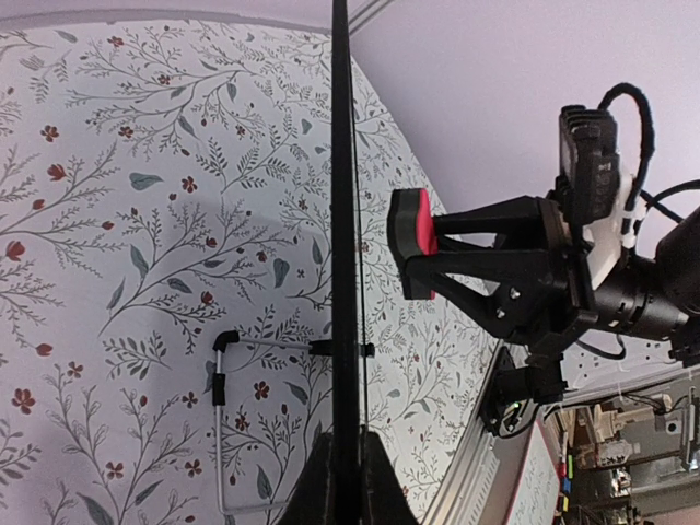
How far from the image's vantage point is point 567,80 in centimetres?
54.4

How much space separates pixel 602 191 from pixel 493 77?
23.46 inches

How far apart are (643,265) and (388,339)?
0.321 m

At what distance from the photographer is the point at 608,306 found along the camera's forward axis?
0.187m

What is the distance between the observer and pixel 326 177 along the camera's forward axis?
1.585 feet

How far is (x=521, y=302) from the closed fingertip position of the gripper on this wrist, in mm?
137

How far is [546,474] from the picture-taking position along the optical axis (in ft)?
2.274

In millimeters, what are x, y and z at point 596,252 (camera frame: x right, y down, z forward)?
(137, -3, 173)

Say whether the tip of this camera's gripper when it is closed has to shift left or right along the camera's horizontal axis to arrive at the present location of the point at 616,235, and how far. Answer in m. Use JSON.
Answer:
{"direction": "right", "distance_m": 0.134}

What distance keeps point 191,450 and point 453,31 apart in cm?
77.7

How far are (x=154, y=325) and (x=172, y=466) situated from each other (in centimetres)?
11.0

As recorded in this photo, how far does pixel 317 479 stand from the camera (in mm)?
69

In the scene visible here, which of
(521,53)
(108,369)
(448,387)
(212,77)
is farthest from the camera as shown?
(521,53)

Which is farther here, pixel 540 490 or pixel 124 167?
pixel 540 490

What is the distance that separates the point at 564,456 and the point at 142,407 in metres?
1.070

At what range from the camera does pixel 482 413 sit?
0.560m

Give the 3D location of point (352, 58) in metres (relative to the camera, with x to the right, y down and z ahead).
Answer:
(0.012, -0.410, 0.696)

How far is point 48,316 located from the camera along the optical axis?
201 millimetres

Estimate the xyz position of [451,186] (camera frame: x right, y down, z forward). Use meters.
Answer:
(0.218, -0.148, 0.748)

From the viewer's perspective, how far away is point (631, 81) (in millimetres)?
474

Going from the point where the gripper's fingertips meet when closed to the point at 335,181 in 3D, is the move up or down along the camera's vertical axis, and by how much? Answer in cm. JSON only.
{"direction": "up", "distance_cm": 7.2}

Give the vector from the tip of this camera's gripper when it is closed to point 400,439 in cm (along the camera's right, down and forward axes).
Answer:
(6.5, 16.7, 31.7)

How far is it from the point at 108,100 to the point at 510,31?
0.661 m

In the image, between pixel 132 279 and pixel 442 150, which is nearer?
pixel 132 279

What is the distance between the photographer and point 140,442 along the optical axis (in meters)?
0.218

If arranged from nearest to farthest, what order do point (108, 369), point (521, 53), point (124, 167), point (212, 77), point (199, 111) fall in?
point (108, 369) < point (124, 167) < point (199, 111) < point (212, 77) < point (521, 53)

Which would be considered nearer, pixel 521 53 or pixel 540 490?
pixel 521 53
